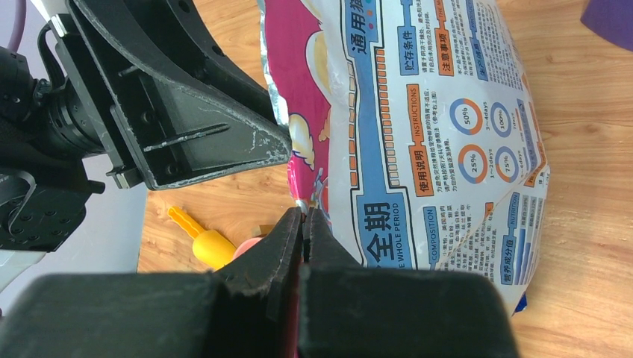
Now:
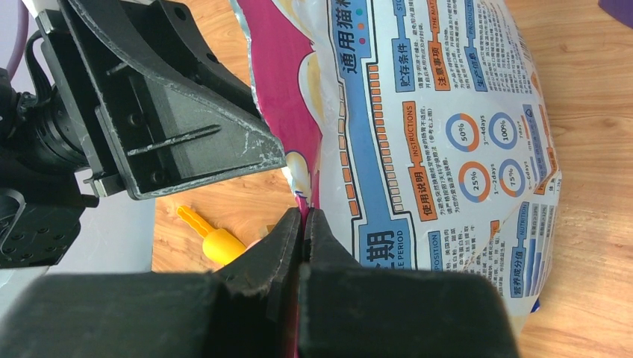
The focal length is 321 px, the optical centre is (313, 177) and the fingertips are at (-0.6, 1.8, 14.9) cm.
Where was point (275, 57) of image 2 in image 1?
[286, 24]
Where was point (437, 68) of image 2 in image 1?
[442, 54]
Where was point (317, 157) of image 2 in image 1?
[325, 126]
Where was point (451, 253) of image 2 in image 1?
[447, 229]
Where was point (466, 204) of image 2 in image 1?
[463, 184]
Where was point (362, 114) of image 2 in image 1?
[369, 92]
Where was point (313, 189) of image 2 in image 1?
[321, 156]
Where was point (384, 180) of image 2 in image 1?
[383, 156]
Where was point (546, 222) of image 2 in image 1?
[535, 214]
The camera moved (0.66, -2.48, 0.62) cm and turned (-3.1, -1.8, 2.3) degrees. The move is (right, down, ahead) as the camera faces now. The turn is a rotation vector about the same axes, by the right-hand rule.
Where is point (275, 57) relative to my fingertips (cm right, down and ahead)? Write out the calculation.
In image 1: (286, 24)
Lens distortion: small
With the camera's turn undone = (286, 24) rotated by (3.1, 1.8, -2.3) degrees = (289, 4)
Parallax in y = 4 − 57 = -53 px
Pixels from centre = 4 − 177 = -173 px
Depth = (focal length × move down − pixels from centre × move ahead) / parallax = (321 × (-2.48) − (-173) × 0.62) / (-53) = (-796.08 − (-107.26)) / (-53) = -688.82 / (-53) = 13.0 cm
Right of the camera = (x − centre x) × depth / focal length = (275 − 313) × 13.0 / 321 = -1.5 cm
Down from the camera = (y − centre y) × depth / focal length = (57 − 177) × 13.0 / 321 = -4.9 cm
From the fingertips = (right, down, depth) − fingertips = (-1.5, -4.9, 13.0) − (-0.6, 1.8, 14.9) = (-0.9, -6.7, -1.9) cm
Between the fingers? no
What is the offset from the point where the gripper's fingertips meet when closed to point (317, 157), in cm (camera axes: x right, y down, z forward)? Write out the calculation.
In image 1: (325, 126)
Lens distortion: small
With the camera's turn undone = (325, 126) rotated by (3.1, 1.8, -2.3) degrees = (333, 107)
Parallax in y = 107 − 157 = -50 px
Pixels from centre = 107 − 177 = -70 px
Depth = (focal length × move down − pixels from centre × move ahead) / parallax = (321 × (-2.48) − (-70) × 0.62) / (-50) = (-796.08 − (-43.4)) / (-50) = -752.68 / (-50) = 15.1 cm
Right of the camera = (x − centre x) × depth / focal length = (317 − 313) × 15.1 / 321 = 0.2 cm
Down from the camera = (y − centre y) × depth / focal length = (157 − 177) × 15.1 / 321 = -0.9 cm
From the fingertips = (right, down, depth) − fingertips = (0.2, -0.9, 15.1) − (-0.6, 1.8, 14.9) = (0.8, -2.7, 0.2) cm
Between the fingers? no
